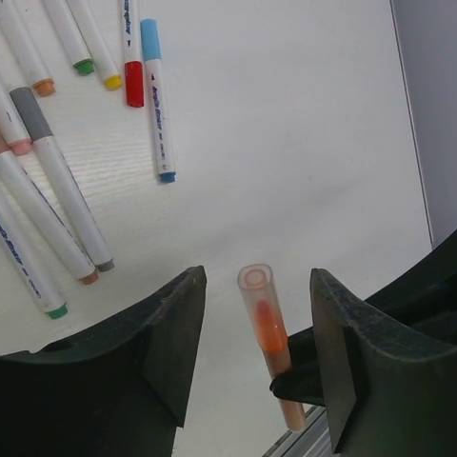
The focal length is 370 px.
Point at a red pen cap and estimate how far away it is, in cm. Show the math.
Position in the image: (134, 81)
Edges: (133, 61), (135, 107)
Size in the image = √((135 - 133)² + (107 - 61)²) = 46 px
True size ≈ 3.2 cm
Depth = focal length · true size / size in the image = 370 · 3.2 / 46 = 25.7 cm
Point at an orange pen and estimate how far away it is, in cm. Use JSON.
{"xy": [255, 278], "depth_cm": 13.6}
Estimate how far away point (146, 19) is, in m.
0.276
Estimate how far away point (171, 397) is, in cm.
10.0
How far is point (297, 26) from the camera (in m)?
0.406
